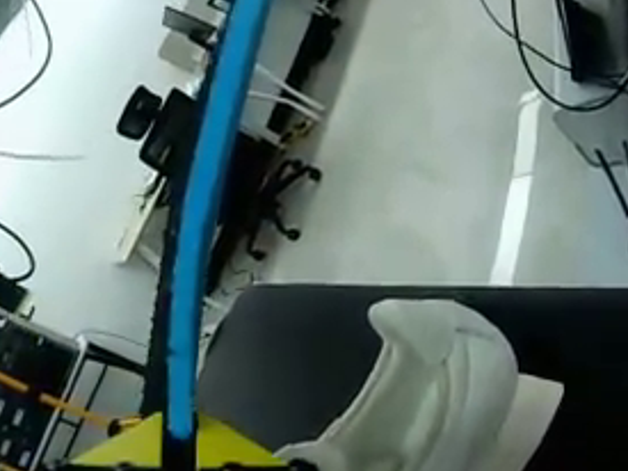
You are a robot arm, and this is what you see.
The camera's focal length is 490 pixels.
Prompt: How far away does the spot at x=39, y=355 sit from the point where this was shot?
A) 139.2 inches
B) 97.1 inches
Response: B

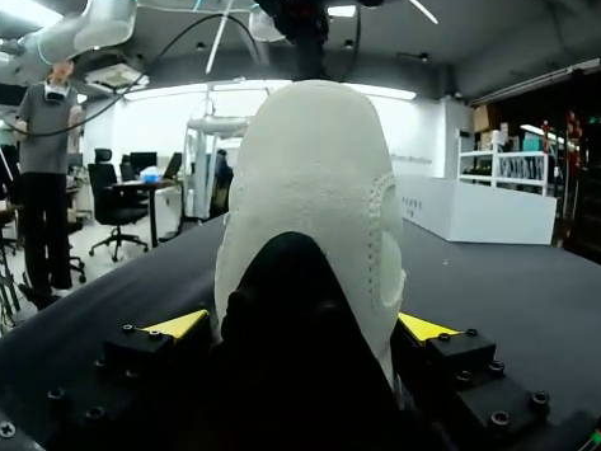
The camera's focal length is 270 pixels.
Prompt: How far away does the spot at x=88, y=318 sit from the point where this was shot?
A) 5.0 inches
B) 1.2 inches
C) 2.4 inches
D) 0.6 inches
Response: A

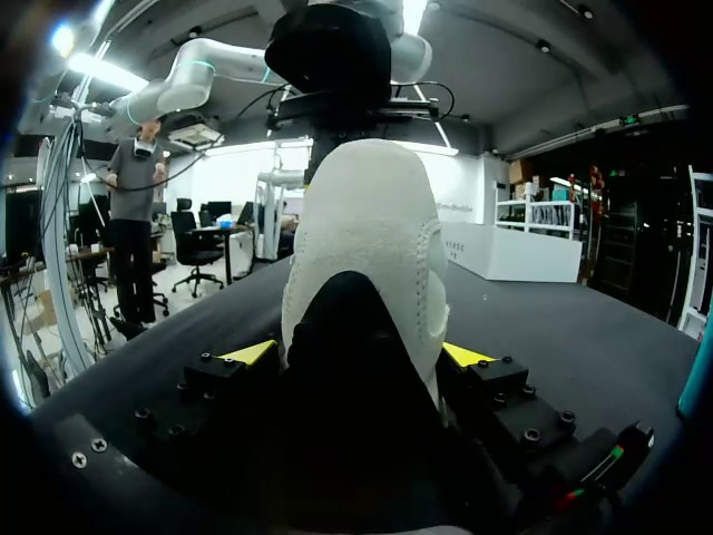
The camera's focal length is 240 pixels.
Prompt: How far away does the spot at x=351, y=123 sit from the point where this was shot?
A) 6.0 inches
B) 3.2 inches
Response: A

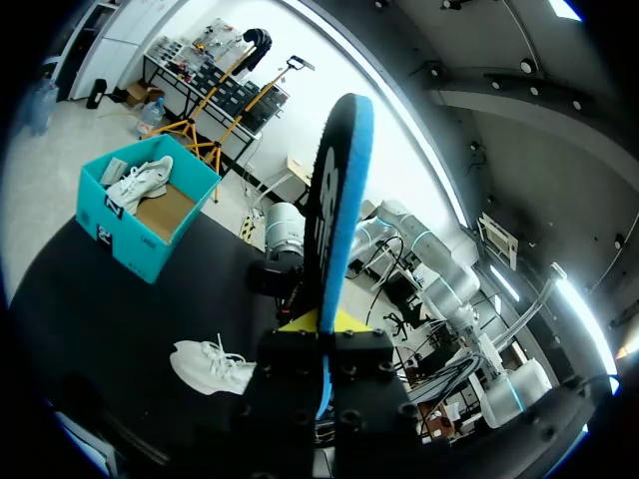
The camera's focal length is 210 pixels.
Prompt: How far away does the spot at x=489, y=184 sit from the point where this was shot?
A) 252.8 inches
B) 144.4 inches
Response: B

